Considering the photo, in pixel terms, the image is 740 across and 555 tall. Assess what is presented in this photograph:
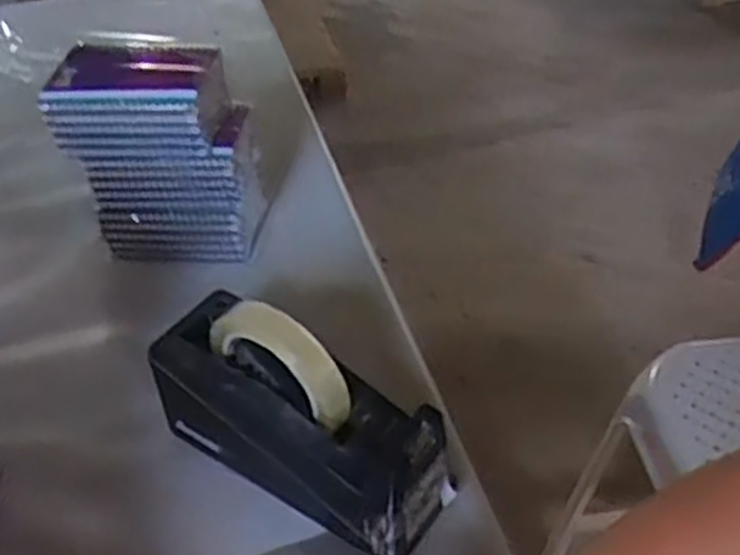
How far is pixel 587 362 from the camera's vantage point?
5.816 ft

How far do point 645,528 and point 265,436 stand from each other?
254 mm

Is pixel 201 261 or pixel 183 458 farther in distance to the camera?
pixel 201 261

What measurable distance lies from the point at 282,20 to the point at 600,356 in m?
1.443

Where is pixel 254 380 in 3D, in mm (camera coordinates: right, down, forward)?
(-73, 66, 533)

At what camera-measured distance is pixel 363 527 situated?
52.2 centimetres

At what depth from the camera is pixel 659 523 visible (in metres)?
0.349

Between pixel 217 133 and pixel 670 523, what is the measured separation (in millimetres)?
491

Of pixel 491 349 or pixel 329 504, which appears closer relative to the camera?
pixel 329 504

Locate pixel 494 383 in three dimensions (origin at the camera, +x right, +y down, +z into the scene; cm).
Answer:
(26.0, 22.2, 175.3)

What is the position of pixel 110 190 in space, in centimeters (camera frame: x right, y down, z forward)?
(-22.0, -7.4, 70.8)

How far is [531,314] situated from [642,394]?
77.4 centimetres

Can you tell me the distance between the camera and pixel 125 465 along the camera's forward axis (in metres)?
0.592

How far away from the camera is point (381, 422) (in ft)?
1.722

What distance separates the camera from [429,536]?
0.528 meters

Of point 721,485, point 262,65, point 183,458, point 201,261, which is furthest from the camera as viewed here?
point 262,65

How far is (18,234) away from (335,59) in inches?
65.05

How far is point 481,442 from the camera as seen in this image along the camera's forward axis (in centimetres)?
173.0

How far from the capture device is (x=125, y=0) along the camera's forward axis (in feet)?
3.713

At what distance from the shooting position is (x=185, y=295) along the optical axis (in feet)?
2.490

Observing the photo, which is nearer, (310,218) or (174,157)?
(174,157)

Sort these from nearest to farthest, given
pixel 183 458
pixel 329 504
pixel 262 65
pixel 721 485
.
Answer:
pixel 721 485
pixel 329 504
pixel 183 458
pixel 262 65

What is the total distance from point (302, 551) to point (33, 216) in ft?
1.485
